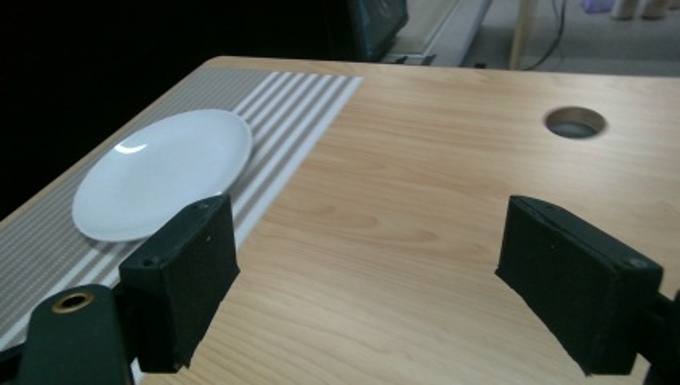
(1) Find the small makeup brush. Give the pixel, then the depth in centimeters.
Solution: I can't answer that: there isn't a small makeup brush in the photo.
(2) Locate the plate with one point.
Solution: (161,172)
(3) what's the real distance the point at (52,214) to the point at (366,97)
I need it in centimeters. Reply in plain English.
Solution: The distance from the point at (52,214) to the point at (366,97) is 39 centimetres.
